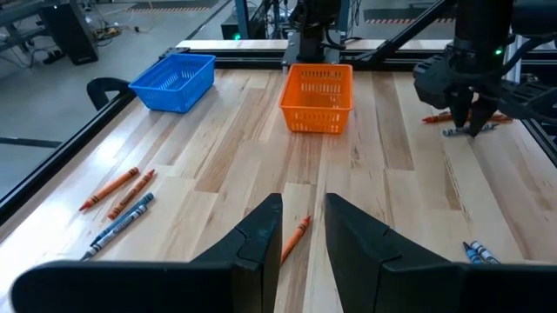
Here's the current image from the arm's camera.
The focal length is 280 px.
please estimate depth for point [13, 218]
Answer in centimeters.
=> 37.8
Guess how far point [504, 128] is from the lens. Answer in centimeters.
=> 44.5
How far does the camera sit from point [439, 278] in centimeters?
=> 4.2
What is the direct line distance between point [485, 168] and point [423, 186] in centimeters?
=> 9.8
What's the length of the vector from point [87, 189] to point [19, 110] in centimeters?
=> 274.4
